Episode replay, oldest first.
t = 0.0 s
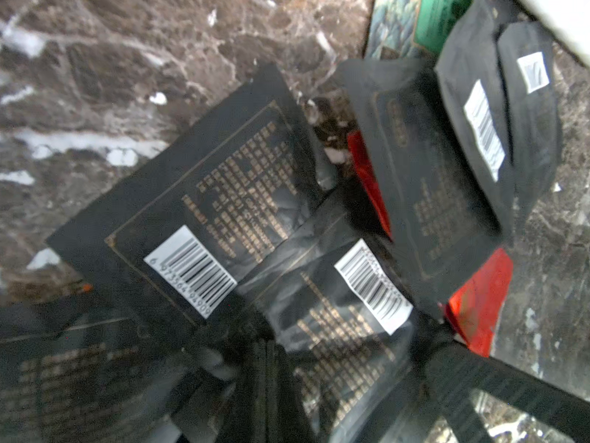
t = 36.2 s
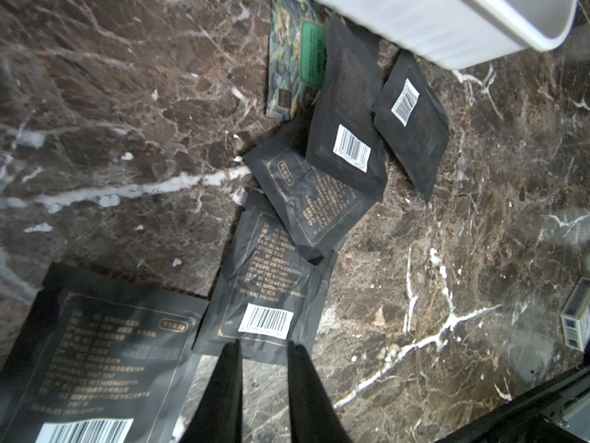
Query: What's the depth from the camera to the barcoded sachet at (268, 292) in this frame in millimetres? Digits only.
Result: 151
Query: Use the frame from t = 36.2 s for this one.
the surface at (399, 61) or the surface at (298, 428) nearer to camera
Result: surface at (298, 428)
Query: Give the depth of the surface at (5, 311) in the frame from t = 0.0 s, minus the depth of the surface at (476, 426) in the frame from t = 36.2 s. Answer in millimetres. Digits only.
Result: -244
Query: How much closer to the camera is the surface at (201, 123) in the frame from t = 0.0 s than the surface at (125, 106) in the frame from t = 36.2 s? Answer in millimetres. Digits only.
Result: 33
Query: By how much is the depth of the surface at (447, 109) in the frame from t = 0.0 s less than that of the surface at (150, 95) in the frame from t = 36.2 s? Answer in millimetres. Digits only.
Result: 27
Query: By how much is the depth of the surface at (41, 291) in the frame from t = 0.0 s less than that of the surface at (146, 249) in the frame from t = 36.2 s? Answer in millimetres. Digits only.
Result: 49
